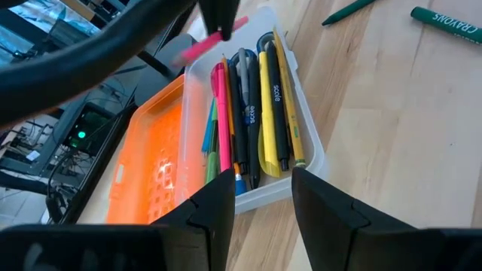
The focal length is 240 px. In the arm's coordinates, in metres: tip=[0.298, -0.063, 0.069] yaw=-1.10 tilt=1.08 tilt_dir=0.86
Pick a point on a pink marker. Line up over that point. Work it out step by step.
Pink marker: at (222, 113)
Spot straight below the gripper: (328, 222)
Offset right in the image ~ -0.077 m
Offset up in the image ~ 0.117 m
Image right, in the arm's axes = (cos(yaw), sin(yaw)) = (cos(-1.10), sin(-1.10)) = (0.454, -0.891)
Image up, in the arm's axes = (-sin(yaw), cos(yaw)) = (0.891, 0.454)
Move = offset right * image right + offset up * image up = -0.077 * (0.454, -0.891) + 0.117 * (0.891, 0.454) = (0.069, 0.122) m
Goal = tip + move = (0.298, -0.063) + (0.069, 0.122) = (0.367, 0.059) m
Length of the move = sqrt(0.069**2 + 0.122**2) = 0.140 m
Already lined up (within 0.02 m)? 0.140 >= 0.02, so no
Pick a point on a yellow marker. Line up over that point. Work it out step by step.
Yellow marker: at (269, 113)
Spot straight below the gripper: (328, 222)
Offset right in the image ~ -0.029 m
Offset up in the image ~ 0.098 m
Image right, in the arm's axes = (cos(yaw), sin(yaw)) = (cos(-1.10), sin(-1.10)) = (0.454, -0.891)
Image up, in the arm's axes = (-sin(yaw), cos(yaw)) = (0.891, 0.454)
Move = offset right * image right + offset up * image up = -0.029 * (0.454, -0.891) + 0.098 * (0.891, 0.454) = (0.074, 0.070) m
Goal = tip + move = (0.298, -0.063) + (0.074, 0.070) = (0.372, 0.007) m
Length of the move = sqrt(0.074**2 + 0.070**2) = 0.102 m
Already lined up (within 0.02 m)? 0.102 >= 0.02, so no
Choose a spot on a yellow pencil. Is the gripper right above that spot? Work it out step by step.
Yellow pencil: at (290, 106)
Spot straight below the gripper: (328, 222)
Offset right in the image ~ -0.009 m
Offset up in the image ~ 0.099 m
Image right, in the arm's axes = (cos(yaw), sin(yaw)) = (cos(-1.10), sin(-1.10)) = (0.454, -0.891)
Image up, in the arm's axes = (-sin(yaw), cos(yaw)) = (0.891, 0.454)
Move = offset right * image right + offset up * image up = -0.009 * (0.454, -0.891) + 0.099 * (0.891, 0.454) = (0.084, 0.053) m
Goal = tip + move = (0.298, -0.063) + (0.084, 0.053) = (0.382, -0.010) m
Length of the move = sqrt(0.084**2 + 0.053**2) = 0.099 m
Lined up (within 0.02 m)? 0.099 >= 0.02, so no
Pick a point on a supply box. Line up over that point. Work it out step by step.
Supply box: at (312, 143)
Spot straight below the gripper: (328, 222)
Offset right in the image ~ 0.010 m (measured parallel to the ground, though from here the point appears left of the landing spot)
Offset up in the image ~ 0.042 m
Image right, in the arm's axes = (cos(yaw), sin(yaw)) = (cos(-1.10), sin(-1.10)) = (0.454, -0.891)
Image up, in the arm's axes = (-sin(yaw), cos(yaw)) = (0.891, 0.454)
Move = offset right * image right + offset up * image up = 0.010 * (0.454, -0.891) + 0.042 * (0.891, 0.454) = (0.042, 0.010) m
Goal = tip + move = (0.298, -0.063) + (0.042, 0.010) = (0.340, -0.053) m
Length of the move = sqrt(0.042**2 + 0.010**2) = 0.043 m
Already lined up (within 0.02 m)? 0.043 >= 0.02, so no
